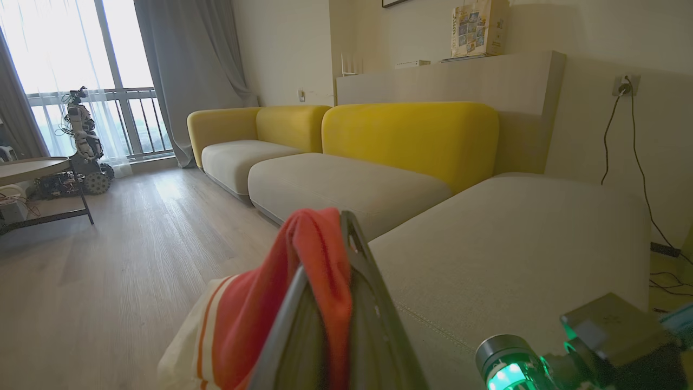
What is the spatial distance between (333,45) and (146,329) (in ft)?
7.015

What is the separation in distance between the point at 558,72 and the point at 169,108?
11.434ft

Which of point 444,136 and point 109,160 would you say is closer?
point 444,136

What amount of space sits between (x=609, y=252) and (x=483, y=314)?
15.51 inches

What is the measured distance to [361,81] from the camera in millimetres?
1954

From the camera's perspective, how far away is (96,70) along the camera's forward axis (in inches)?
106.26

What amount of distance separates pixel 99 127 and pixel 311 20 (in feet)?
8.140

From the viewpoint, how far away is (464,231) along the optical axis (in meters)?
0.691

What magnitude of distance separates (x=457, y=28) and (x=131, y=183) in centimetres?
313.1

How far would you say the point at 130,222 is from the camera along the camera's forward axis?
174.4cm

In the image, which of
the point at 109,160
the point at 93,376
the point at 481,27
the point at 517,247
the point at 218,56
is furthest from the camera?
the point at 218,56

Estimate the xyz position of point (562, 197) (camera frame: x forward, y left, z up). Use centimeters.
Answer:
(87.8, -73.9, -3.4)

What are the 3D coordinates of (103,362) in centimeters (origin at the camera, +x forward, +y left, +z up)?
(76.6, 73.6, -53.4)

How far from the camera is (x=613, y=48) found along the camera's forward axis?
106.9 centimetres

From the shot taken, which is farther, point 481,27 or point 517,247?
point 481,27

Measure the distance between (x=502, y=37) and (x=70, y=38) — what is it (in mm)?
3832

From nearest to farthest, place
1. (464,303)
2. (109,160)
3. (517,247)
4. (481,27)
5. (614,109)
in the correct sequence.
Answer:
(464,303) < (517,247) < (614,109) < (481,27) < (109,160)

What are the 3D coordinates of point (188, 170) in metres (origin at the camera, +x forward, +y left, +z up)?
(3.038, 1.789, 0.196)

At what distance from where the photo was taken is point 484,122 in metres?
1.179

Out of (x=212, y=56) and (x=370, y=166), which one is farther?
(x=212, y=56)

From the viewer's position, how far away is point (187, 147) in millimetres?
3116

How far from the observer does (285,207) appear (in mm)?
1354

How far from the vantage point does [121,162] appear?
2884mm
